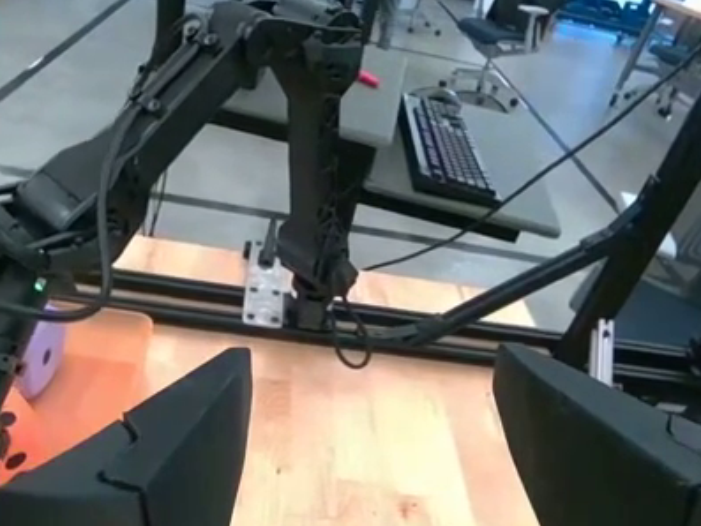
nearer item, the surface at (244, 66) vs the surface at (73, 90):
the surface at (244, 66)
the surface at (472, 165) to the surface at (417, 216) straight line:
0.17 m
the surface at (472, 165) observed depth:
1.10 m
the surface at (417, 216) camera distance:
1.01 m
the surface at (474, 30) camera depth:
4.74 m
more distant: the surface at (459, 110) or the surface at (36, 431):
the surface at (459, 110)
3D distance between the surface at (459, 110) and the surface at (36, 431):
1.16 m
